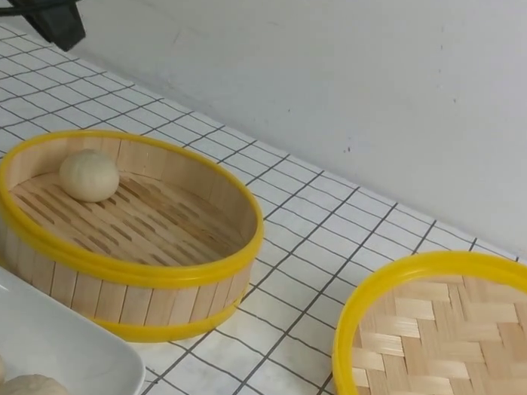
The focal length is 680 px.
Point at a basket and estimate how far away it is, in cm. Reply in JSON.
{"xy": [76, 255], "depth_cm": 47.3}
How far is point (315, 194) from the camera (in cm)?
78.4
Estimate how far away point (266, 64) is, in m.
0.835
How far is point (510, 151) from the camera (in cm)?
73.0
